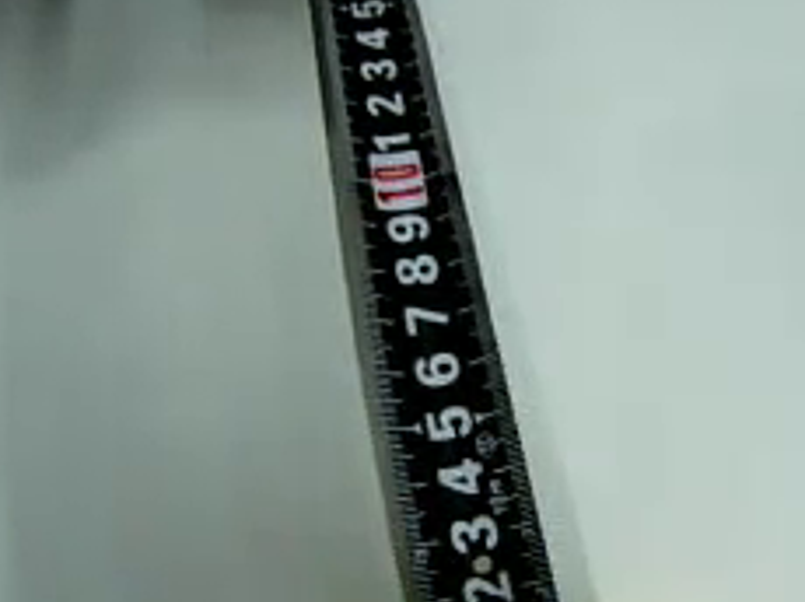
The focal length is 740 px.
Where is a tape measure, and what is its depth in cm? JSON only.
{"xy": [453, 470], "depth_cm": 11.5}
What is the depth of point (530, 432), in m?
0.139
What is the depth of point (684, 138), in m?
0.160
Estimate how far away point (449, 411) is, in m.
0.119
